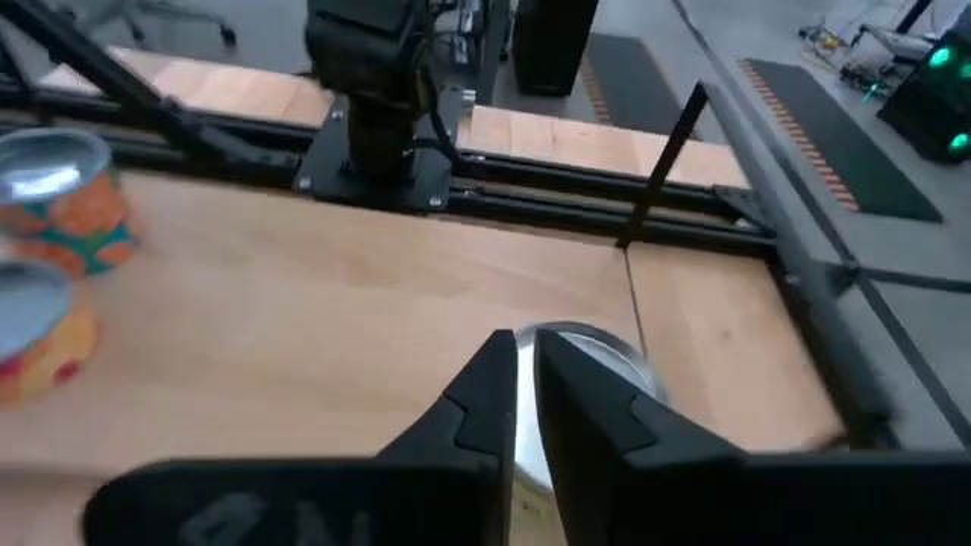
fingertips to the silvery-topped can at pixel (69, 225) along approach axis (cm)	15
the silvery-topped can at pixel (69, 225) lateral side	left
